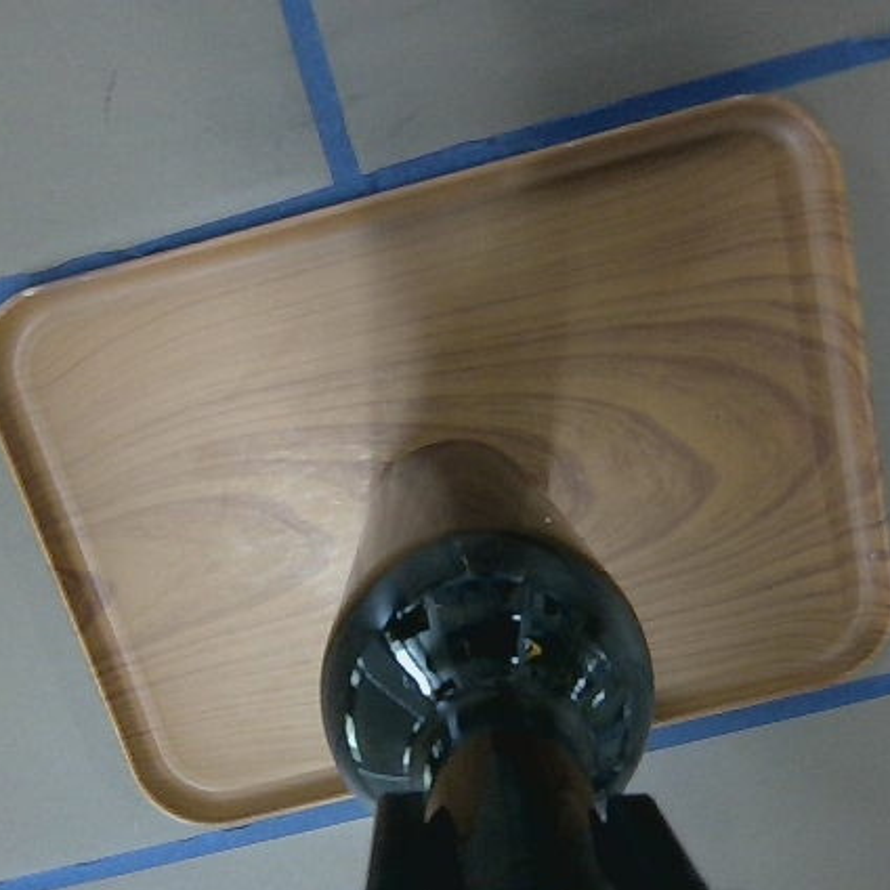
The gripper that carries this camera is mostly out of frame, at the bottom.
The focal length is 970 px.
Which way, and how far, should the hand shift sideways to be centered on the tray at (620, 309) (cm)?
5.1 centimetres right, roughly.
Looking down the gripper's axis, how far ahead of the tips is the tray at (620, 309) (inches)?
Close to 7.7 inches.
